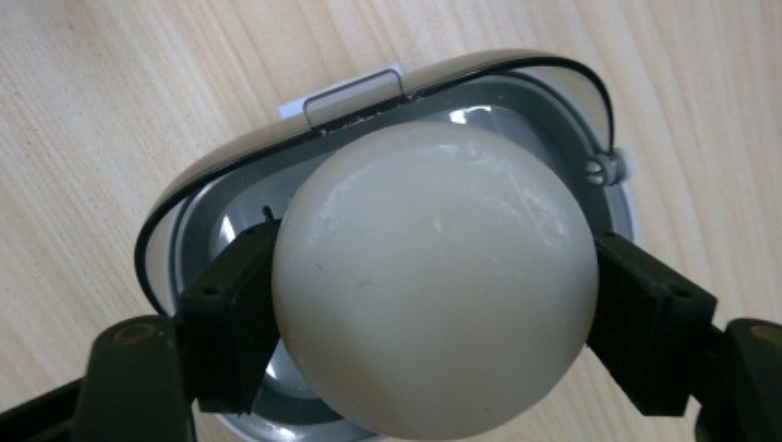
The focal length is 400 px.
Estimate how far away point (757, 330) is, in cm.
6.2
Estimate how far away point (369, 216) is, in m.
0.064
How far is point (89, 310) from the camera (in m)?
0.144
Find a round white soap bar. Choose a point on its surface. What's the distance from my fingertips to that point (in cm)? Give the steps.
Where the fingertips would meet: at (422, 244), depth ≈ 11.2 cm
Round white soap bar: at (436, 279), depth ≈ 6.5 cm
Ahead = object depth − fingertip depth = 6.5 − 11.2 = -4.7 cm
Right of the fingertips ≈ -0.1 cm
Down from the fingertips ≈ 0.3 cm
Total distance = √(ahead² + right² + down²) = √((-4.7)² + (-0.1)² + 0.3²) = 4.7 cm
